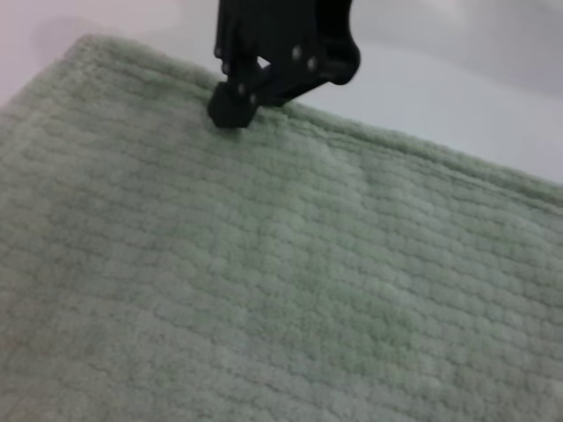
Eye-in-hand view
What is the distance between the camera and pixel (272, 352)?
That's 21.1 centimetres.
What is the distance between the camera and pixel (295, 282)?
That's 23.0 centimetres.
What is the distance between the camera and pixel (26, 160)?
That's 24.9 centimetres.
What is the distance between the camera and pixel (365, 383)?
That's 20.8 centimetres.
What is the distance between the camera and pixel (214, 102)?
That's 26.8 centimetres.
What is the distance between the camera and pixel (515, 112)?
That's 33.3 centimetres.
